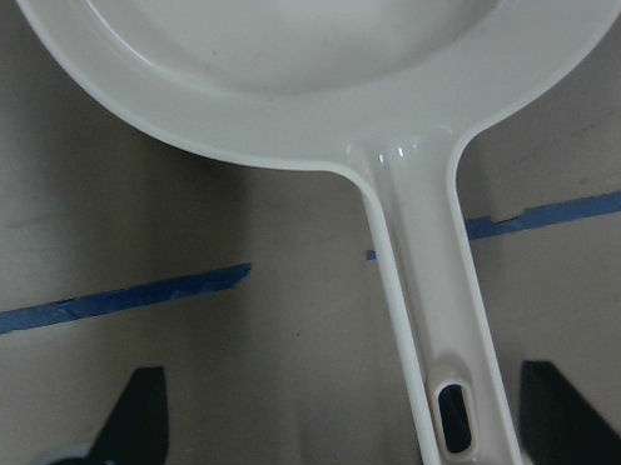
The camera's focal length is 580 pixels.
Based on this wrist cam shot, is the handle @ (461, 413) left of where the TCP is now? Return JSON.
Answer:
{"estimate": false}
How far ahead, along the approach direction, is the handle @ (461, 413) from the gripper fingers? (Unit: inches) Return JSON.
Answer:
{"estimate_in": 0.3}
